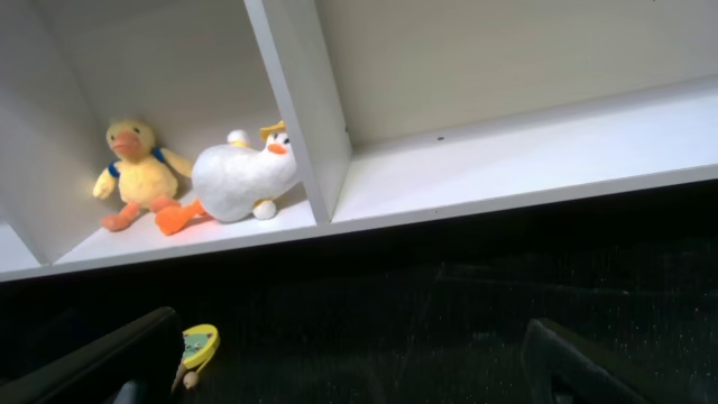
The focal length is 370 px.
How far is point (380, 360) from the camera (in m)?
0.290
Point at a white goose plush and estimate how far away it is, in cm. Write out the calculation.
Pixel: (242, 177)
Edges: (216, 146), (231, 222)
Size in the image = sqrt((231 - 216)^2 + (222 - 146)^2) = 77 px
Real size: about 7.5 cm
Distance from the camera = focal length * real size / size in the image = 370 * 7.5 / 77 = 36.0 cm
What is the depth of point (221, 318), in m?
0.383
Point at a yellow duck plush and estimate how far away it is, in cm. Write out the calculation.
Pixel: (140, 172)
Edges: (133, 220), (153, 133)
Size in the image = sqrt((153 - 133)^2 + (220 - 133)^2) = 89 px
Real size: about 10.9 cm
Distance from the camera = focal length * real size / size in the image = 370 * 10.9 / 89 = 45.3 cm
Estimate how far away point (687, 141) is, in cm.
30.4
